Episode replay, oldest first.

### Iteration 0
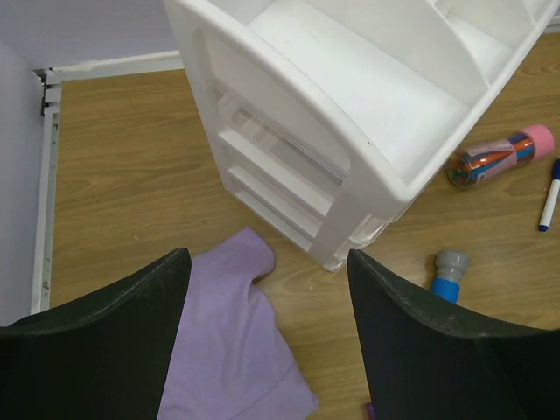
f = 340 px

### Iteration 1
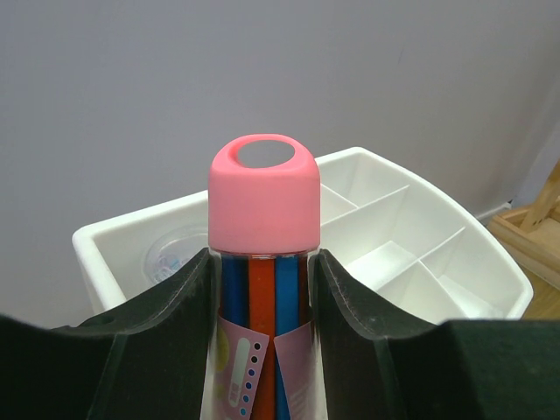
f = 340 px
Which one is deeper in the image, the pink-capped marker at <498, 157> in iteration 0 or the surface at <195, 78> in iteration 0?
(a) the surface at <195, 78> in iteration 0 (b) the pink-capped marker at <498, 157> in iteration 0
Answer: b
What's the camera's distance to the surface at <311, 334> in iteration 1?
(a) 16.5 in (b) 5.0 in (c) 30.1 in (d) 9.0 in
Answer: b
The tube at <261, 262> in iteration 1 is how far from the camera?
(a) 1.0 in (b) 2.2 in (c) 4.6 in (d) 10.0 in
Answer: c
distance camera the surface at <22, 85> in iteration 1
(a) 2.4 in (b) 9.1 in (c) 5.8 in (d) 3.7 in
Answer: b
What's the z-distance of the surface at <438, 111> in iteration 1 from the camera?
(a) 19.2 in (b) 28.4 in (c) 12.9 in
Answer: a
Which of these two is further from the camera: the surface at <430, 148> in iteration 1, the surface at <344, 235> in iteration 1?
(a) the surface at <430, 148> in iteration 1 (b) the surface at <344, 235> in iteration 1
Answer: a
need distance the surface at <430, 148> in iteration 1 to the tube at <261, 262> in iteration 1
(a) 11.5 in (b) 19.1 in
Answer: b
